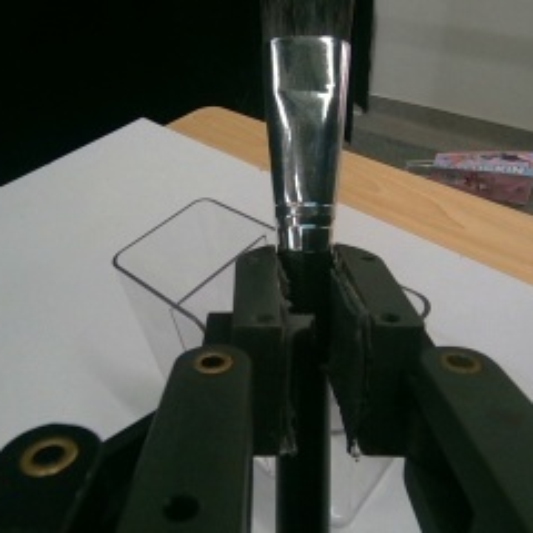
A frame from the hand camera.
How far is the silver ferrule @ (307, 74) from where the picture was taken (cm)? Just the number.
8.9
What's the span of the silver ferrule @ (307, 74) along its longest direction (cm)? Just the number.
4.0
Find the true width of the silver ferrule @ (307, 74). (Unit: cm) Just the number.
1.4
